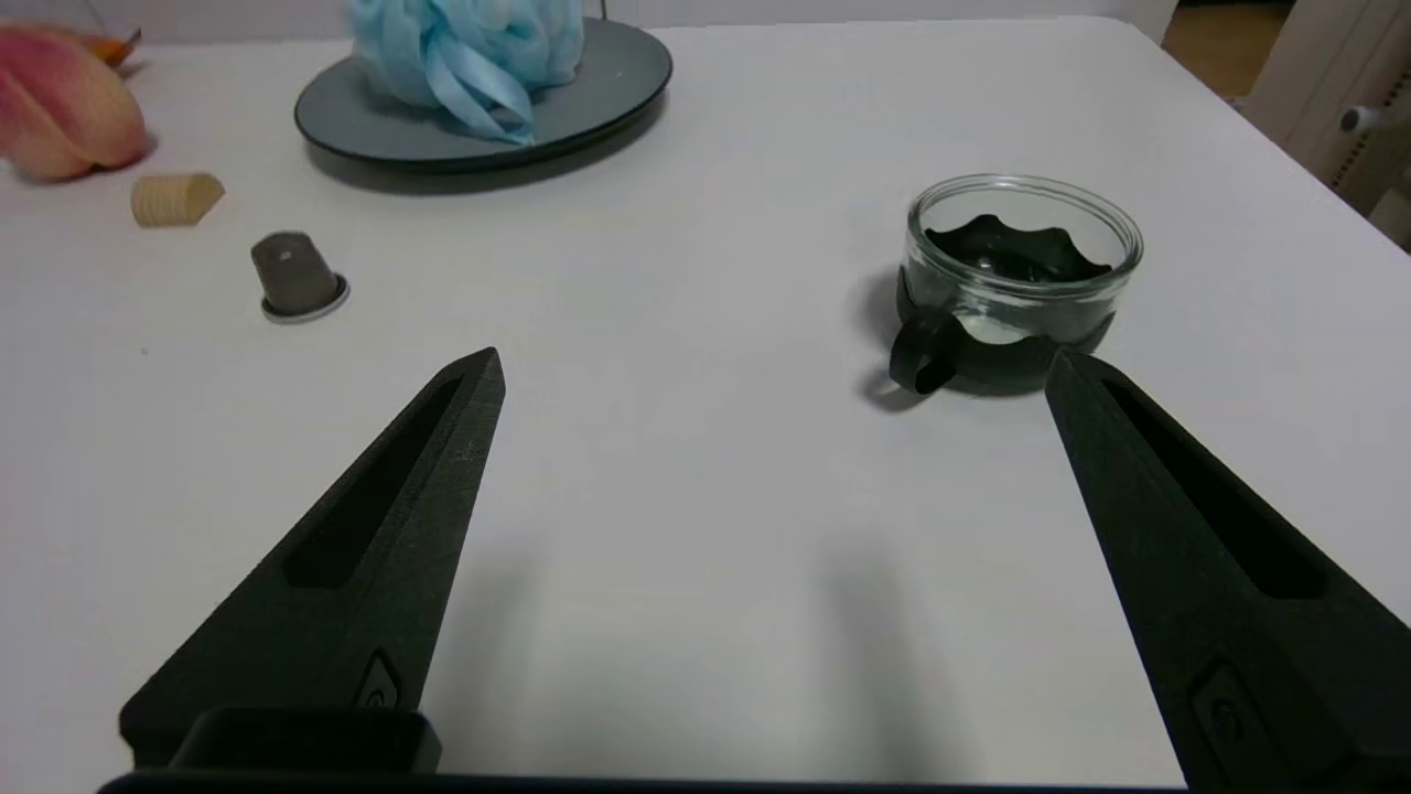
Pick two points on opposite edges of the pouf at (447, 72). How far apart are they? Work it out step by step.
Physical span ~ 12.7 cm
Opposite edges: (365, 72), (575, 72)
Span in pixels = 575 - 365 = 210 px
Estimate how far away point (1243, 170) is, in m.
0.388
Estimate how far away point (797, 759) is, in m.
0.166
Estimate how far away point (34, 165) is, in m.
0.402
